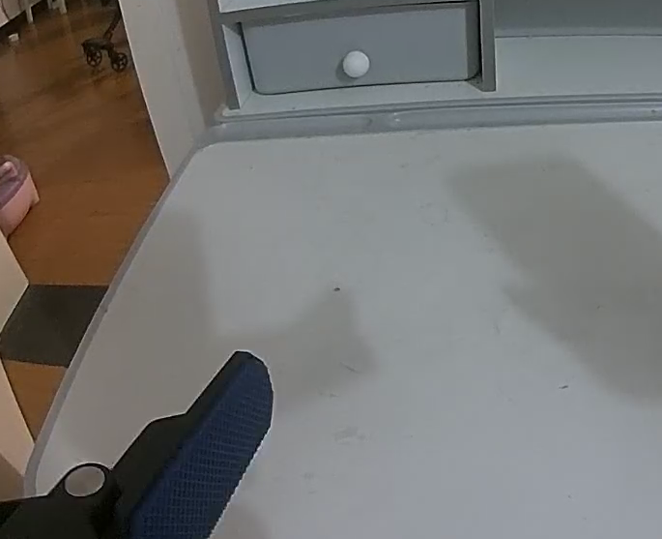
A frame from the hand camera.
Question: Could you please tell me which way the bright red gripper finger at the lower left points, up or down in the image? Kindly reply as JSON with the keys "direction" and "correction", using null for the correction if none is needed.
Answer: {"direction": "up", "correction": "The gripper finger is blue and black, not bright red."}

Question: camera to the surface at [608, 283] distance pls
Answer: 32.9 cm, roughly.

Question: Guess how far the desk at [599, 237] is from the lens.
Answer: The depth is 35.9 cm.

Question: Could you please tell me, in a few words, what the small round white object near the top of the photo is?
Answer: A drawer knob

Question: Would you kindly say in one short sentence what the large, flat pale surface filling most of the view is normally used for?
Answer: It is normally used as a place to work, write or set things down.

